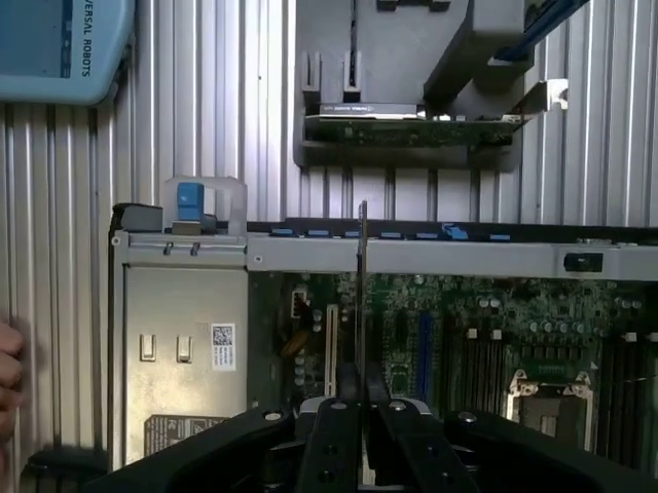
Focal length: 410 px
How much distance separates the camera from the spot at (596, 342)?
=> around 35.8 cm
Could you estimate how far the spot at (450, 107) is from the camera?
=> around 36.5 cm
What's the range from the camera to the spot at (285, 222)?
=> around 36.5 cm
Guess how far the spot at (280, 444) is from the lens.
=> around 9.7 cm
